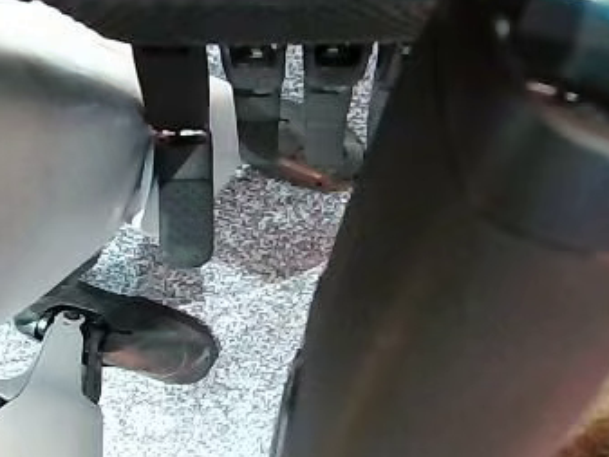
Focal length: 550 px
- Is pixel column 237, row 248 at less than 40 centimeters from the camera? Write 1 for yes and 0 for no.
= 0
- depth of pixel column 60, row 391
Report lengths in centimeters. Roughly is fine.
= 39
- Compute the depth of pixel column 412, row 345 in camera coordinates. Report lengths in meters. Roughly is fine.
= 0.07
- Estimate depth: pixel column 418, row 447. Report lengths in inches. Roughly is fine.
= 3
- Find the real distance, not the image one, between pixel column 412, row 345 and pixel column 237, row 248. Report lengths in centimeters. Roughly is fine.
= 51
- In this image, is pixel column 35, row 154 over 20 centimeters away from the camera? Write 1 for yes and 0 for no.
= 0
